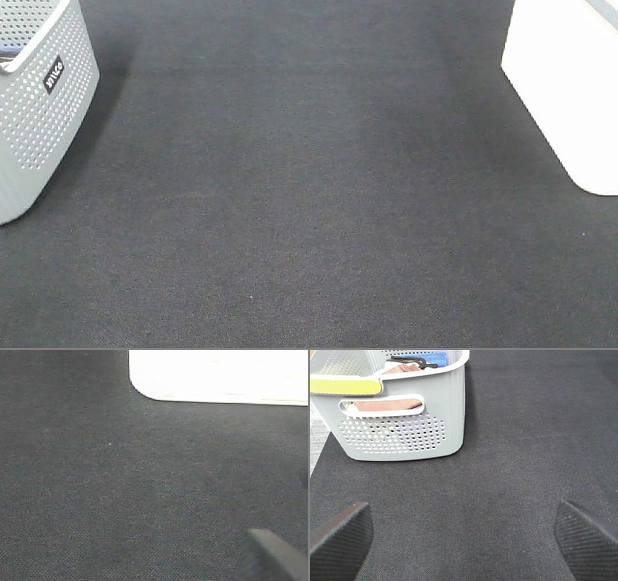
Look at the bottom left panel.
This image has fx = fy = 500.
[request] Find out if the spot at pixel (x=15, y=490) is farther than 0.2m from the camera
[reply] Yes.
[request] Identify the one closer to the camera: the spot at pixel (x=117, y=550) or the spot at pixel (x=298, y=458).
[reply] The spot at pixel (x=117, y=550).
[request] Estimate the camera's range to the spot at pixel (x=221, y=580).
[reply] Approx. 0.385m.
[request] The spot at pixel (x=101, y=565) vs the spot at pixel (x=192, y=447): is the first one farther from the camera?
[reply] No.
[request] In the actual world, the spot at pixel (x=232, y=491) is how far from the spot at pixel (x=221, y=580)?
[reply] Approx. 0.082m.
